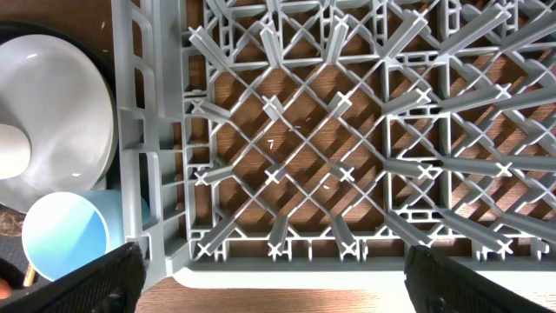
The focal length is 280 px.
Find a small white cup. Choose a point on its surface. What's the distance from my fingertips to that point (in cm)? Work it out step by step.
Where the fingertips would meet: pixel (275, 259), depth ~ 9.5 cm
Small white cup: pixel (14, 142), depth ~ 31.5 cm
Ahead = object depth - fingertip depth = 31.5 - 9.5 = 22.0 cm
Right of the fingertips ~ -29.5 cm
Down from the fingertips ~ -5.0 cm
Straight-line distance = sqrt(ahead**2 + right**2 + down**2) = sqrt(22.0**2 + (-29.5)**2 + (-5.0)**2) = 37.1 cm
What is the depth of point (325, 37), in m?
0.272
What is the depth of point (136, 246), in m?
0.092
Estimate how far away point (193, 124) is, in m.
0.299
